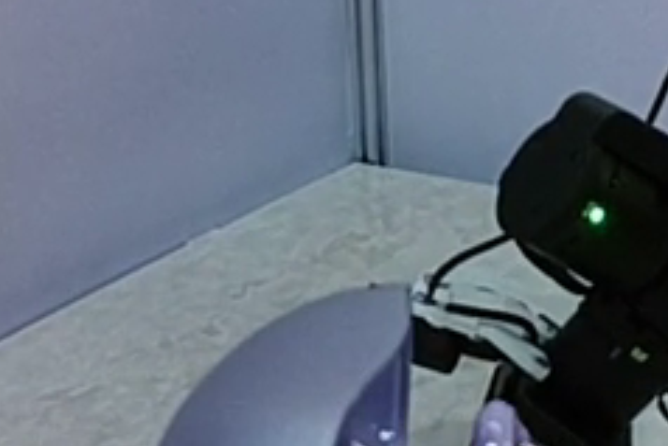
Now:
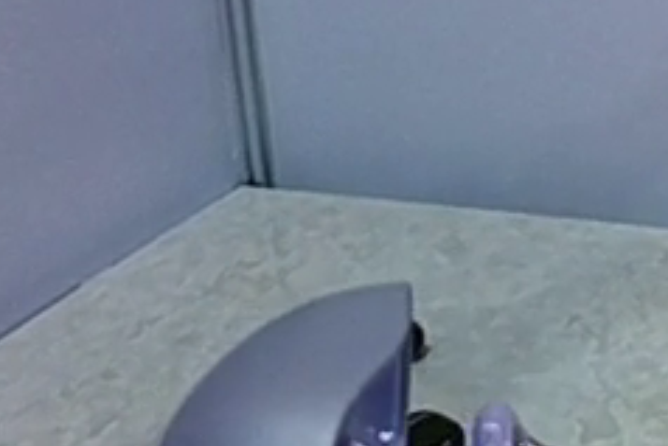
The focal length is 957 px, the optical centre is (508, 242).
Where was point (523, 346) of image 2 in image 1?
hidden
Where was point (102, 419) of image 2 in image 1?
[201, 372]
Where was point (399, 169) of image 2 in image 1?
hidden
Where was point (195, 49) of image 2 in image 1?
[320, 22]
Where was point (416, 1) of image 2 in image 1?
out of view
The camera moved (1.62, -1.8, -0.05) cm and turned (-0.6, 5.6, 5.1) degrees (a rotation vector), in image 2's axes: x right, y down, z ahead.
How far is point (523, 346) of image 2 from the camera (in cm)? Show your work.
Match in image 1: hidden, so can't triangulate
Estimated depth ≈ 70.4 cm
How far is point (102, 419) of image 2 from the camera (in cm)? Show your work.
Match in image 1: (201, 372)
Lens distortion: too large to triangulate
Estimated depth ≈ 62.7 cm
